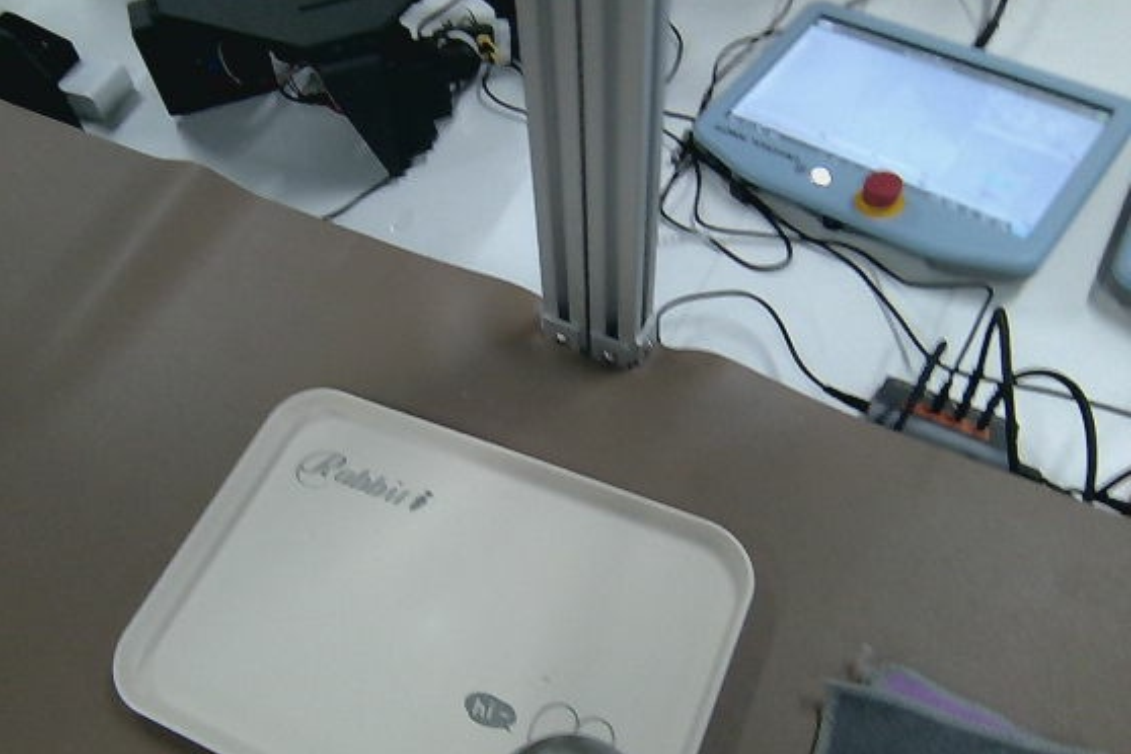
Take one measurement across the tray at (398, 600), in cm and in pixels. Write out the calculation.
True size ~ 31.1 cm
Opposite edges: (175, 556), (698, 742)
Size in pixels = sqrt((698 - 175)**2 + (742 - 556)**2) = 555 px
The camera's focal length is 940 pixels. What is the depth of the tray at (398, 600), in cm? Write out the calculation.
Depth = focal length * true size / size in pixels = 940 * 31.1 / 555 = 52.7 cm
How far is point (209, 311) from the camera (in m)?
0.657
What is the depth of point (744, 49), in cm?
89.0
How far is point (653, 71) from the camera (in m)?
0.414
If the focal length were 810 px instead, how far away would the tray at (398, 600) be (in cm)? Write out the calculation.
Depth = focal length * true size / size in pixels = 810 * 31.1 / 555 = 45.4 cm
